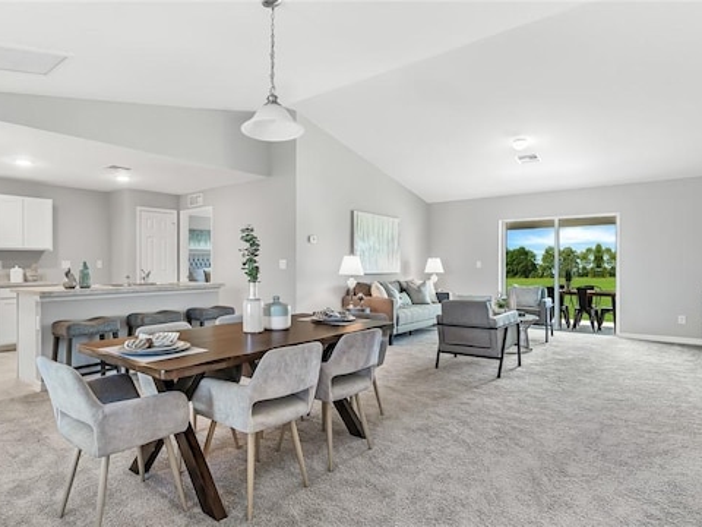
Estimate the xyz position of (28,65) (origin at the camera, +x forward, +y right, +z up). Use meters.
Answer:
(3.18, -2.35, 1.45)

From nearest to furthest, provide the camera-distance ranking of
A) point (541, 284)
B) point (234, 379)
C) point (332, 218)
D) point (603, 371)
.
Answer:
point (234, 379) → point (603, 371) → point (332, 218) → point (541, 284)

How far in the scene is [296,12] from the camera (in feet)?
10.3

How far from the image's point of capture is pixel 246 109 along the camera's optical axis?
215 inches

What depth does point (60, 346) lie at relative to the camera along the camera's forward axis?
4.13 m

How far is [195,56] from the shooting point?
360cm

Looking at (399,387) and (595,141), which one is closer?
(399,387)

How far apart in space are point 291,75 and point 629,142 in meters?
4.27

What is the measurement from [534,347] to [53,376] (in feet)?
19.5

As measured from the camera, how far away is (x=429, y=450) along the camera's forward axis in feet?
9.48

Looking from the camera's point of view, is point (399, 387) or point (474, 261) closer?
point (399, 387)

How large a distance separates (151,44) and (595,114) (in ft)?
15.2

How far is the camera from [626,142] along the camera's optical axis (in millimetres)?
6023

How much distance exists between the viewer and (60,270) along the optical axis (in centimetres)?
655

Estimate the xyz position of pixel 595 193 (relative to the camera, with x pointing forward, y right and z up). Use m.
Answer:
(7.72, 3.84, 1.10)

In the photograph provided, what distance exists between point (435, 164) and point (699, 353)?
4.18 metres

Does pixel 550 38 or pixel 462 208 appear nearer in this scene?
pixel 550 38

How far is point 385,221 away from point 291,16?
15.7 ft

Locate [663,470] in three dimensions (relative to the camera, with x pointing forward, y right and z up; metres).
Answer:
(2.74, 1.72, -1.15)

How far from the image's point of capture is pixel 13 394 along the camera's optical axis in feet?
12.1

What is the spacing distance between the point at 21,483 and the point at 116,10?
107 inches

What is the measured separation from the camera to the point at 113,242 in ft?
23.4

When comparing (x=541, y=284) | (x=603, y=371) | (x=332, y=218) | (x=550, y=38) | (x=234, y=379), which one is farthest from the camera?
(x=541, y=284)
